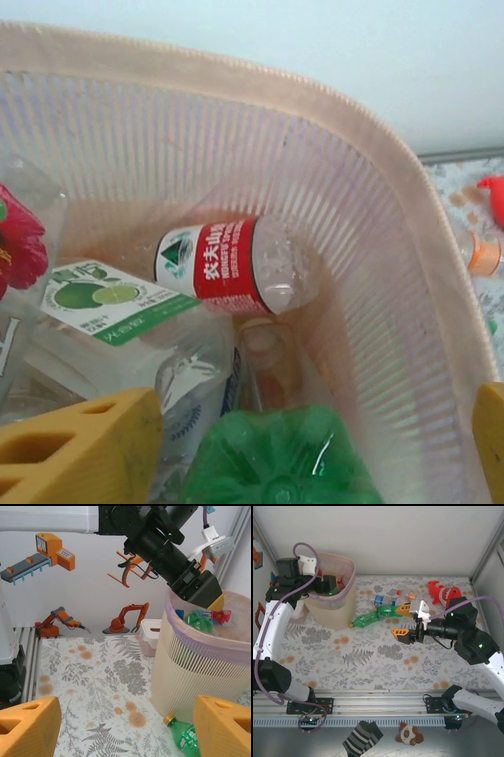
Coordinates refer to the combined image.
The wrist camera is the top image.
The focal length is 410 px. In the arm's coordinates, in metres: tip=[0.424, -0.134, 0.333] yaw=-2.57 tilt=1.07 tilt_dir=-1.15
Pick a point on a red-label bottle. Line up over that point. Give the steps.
Red-label bottle: at (234, 265)
Spot straight below the gripper: (217, 502)
Gap right in the image ≈ -0.018 m, ignoring height (the point only appears right of the landing spot because of the viewpoint)
Gap up in the image ≈ 0.104 m
Image right, in the arm's axes = (cos(yaw), sin(yaw)) = (cos(-2.57), sin(-2.57)) = (-0.841, -0.541)
Image up, in the arm's axes = (-sin(yaw), cos(yaw)) = (0.541, -0.841)
Move = gap right * image right + gap up * image up = -0.018 * (-0.841, -0.541) + 0.104 * (0.541, -0.841) = (0.071, -0.078) m
New position = tip + move = (0.424, -0.134) + (0.071, -0.078) = (0.495, -0.212) m
Distance to move = sqrt(0.071^2 + (-0.078)^2) = 0.105 m
Lined up before moving (within 0.02 m)? 0.105 >= 0.02, so no
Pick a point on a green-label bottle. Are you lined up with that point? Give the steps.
Green-label bottle: at (114, 304)
Spot straight below the gripper: (217, 502)
Gap right in the image ≈ -0.075 m
Gap up in the image ≈ 0.072 m
Image right, in the arm's axes = (cos(yaw), sin(yaw)) = (cos(-2.57), sin(-2.57)) = (-0.841, -0.541)
Image up, in the arm's axes = (-sin(yaw), cos(yaw)) = (0.541, -0.841)
Move = gap right * image right + gap up * image up = -0.075 * (-0.841, -0.541) + 0.072 * (0.541, -0.841) = (0.102, -0.020) m
New position = tip + move = (0.424, -0.134) + (0.102, -0.020) = (0.526, -0.154) m
Distance to move = sqrt(0.102^2 + (-0.020)^2) = 0.104 m
Lined up (within 0.02 m)? 0.104 >= 0.02, so no
